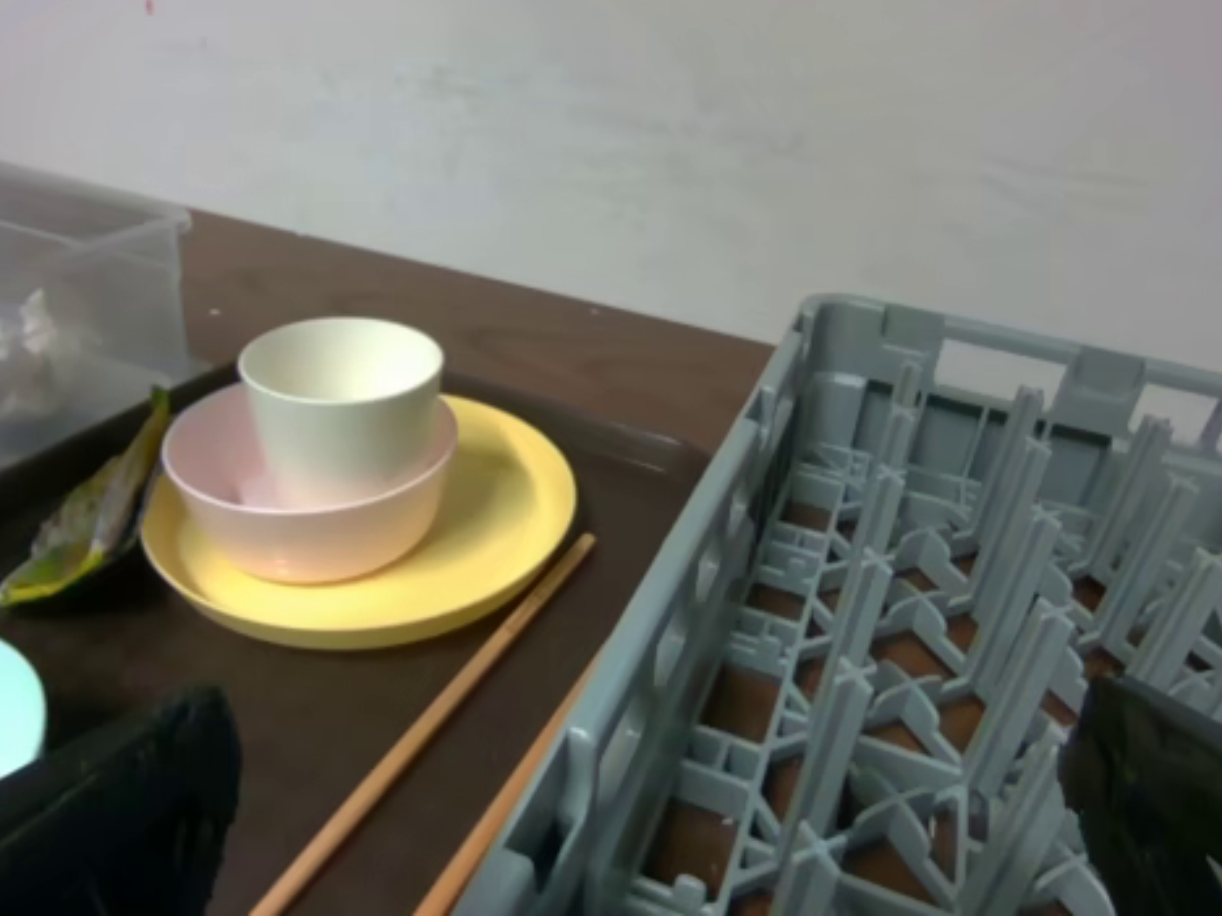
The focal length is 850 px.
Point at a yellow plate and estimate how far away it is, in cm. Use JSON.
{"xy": [485, 548], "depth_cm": 37.7}
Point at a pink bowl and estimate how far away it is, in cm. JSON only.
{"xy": [294, 545], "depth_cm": 32.5}
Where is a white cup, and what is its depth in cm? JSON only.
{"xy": [341, 375], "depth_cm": 35.5}
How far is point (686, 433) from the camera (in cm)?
49.5
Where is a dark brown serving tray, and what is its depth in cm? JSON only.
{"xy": [119, 650], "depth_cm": 31.0}
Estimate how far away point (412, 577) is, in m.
0.357
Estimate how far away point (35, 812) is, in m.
0.067
